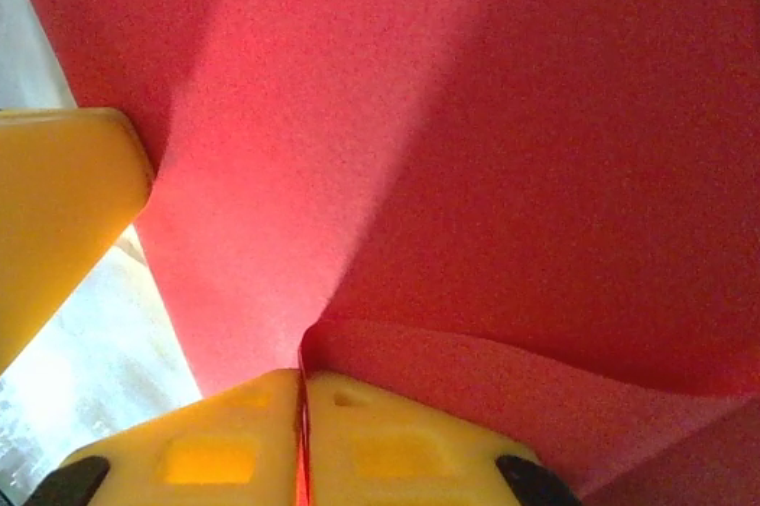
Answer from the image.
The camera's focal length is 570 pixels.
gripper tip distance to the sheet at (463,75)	6 centimeters
